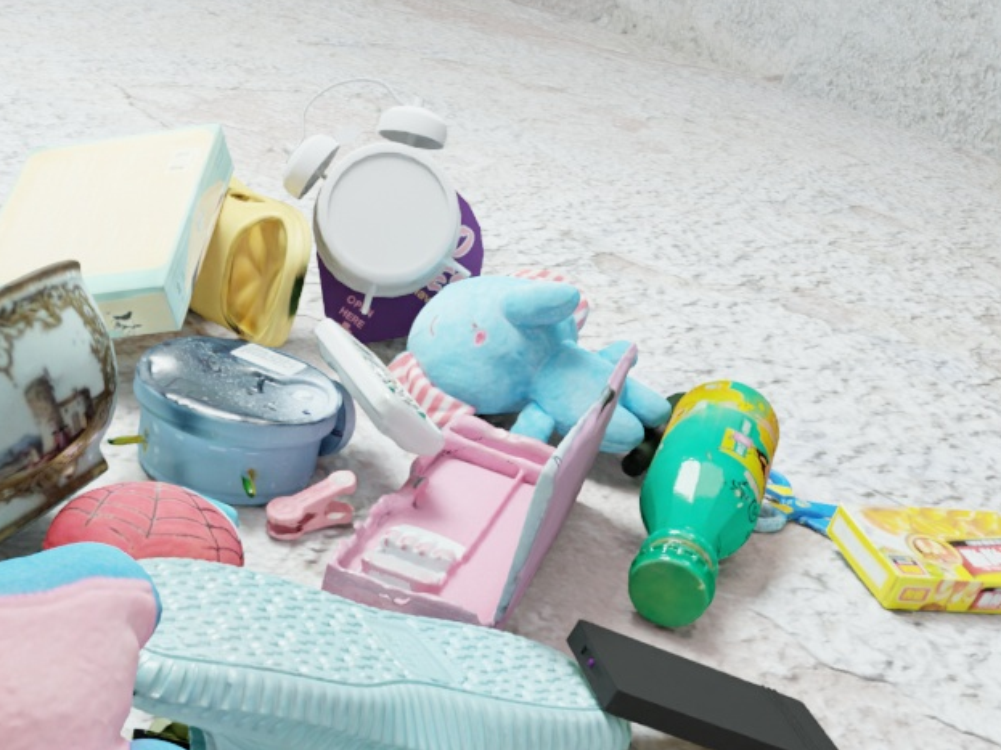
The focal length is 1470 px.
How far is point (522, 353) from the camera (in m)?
0.905
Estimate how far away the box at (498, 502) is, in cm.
78.8
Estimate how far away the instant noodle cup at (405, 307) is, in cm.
112.3
